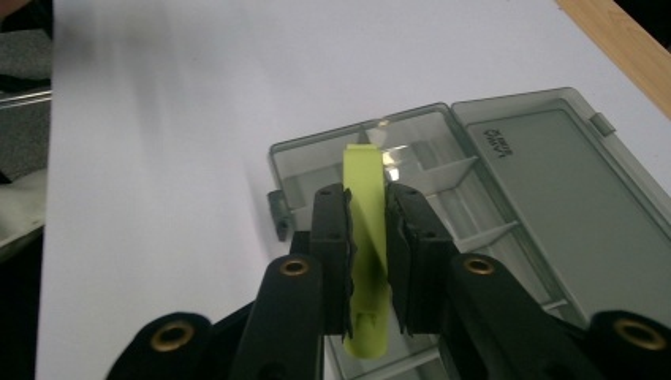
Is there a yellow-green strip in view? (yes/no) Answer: yes
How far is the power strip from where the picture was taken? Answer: not in this picture
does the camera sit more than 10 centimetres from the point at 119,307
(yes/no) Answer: yes
